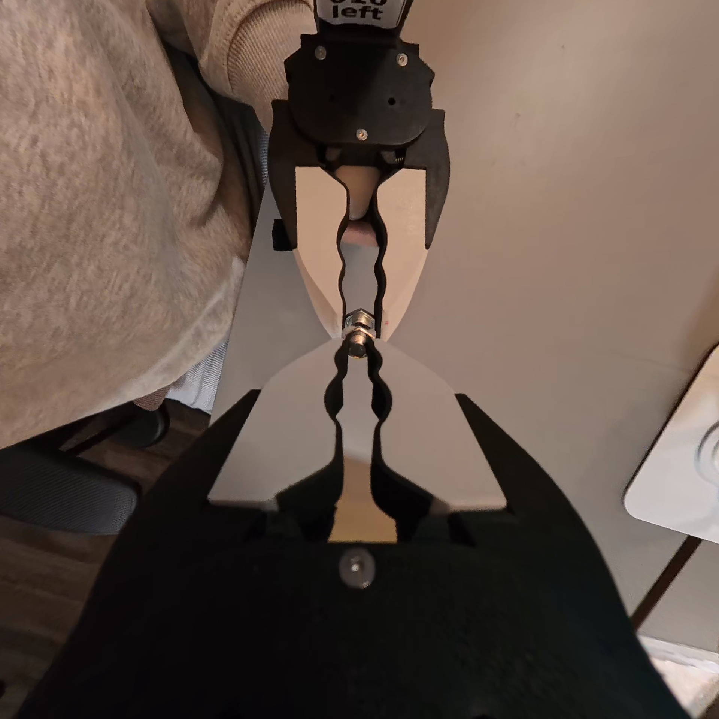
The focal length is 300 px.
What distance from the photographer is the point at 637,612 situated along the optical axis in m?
0.390

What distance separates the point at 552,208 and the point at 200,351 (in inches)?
14.76

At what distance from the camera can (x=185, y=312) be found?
266 millimetres

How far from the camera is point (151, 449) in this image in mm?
1175

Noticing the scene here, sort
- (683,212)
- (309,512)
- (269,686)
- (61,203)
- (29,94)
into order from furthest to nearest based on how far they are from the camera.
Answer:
1. (683,212)
2. (61,203)
3. (29,94)
4. (309,512)
5. (269,686)

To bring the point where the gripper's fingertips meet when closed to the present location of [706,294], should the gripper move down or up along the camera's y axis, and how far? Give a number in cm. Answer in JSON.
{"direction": "up", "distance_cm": 5.7}

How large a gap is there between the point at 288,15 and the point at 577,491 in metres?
0.499

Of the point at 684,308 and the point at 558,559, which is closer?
the point at 558,559

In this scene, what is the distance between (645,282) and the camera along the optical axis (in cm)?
29.8

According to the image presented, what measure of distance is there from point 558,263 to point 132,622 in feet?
1.202

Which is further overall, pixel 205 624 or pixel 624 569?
pixel 624 569

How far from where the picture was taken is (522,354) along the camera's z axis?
31.9 cm

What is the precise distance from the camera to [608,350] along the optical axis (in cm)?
31.5

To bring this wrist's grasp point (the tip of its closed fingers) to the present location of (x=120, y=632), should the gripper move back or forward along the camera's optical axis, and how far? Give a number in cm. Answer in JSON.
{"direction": "back", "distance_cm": 10.2}

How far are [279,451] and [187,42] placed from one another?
318 mm

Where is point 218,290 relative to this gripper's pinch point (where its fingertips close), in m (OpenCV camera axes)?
(-0.139, -0.061, 0.154)

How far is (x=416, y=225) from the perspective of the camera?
0.528ft

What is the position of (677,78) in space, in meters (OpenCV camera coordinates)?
(0.274, -0.241, 0.259)

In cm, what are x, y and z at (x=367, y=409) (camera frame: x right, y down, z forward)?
(0.9, 5.5, 33.7)

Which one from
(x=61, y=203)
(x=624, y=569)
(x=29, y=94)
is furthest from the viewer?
(x=624, y=569)

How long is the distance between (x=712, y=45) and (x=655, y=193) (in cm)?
11.4

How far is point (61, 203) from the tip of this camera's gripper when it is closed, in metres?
0.161

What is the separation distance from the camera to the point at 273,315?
0.317 m

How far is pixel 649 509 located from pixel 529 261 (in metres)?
0.323

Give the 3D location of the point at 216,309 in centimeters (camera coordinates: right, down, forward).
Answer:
(-14.4, -5.1, 30.3)

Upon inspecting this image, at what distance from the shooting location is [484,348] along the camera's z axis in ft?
1.046

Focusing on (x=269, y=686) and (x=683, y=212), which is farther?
(x=683, y=212)
